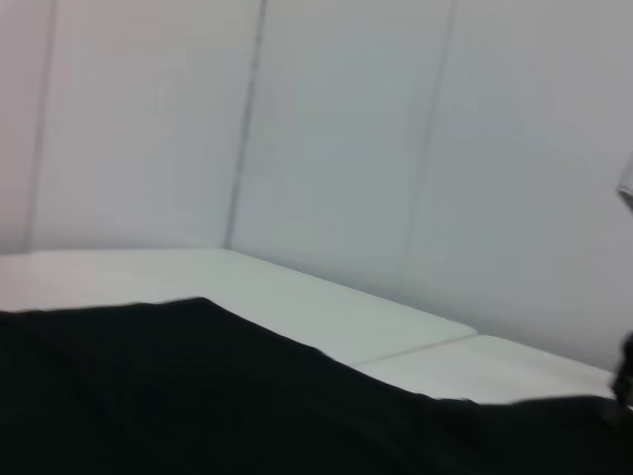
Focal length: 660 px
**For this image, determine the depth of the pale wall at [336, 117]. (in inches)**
From the viewpoint of this photo, the pale wall at [336, 117] is 46.6 in away.

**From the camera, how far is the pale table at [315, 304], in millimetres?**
Along the camera's viewing axis, the pale table at [315, 304] is 991 mm out.

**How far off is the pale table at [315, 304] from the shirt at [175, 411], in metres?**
The 3D distance between the shirt at [175, 411] and the pale table at [315, 304] comes to 0.476 m.

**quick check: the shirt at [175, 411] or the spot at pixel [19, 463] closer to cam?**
Weighing the shirt at [175, 411] against the spot at pixel [19, 463] for camera distance, the nearer is the spot at pixel [19, 463].

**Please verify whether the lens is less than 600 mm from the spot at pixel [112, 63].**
No.

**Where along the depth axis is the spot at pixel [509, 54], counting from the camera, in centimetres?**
From the lens, the spot at pixel [509, 54] is about 100.4 cm away.

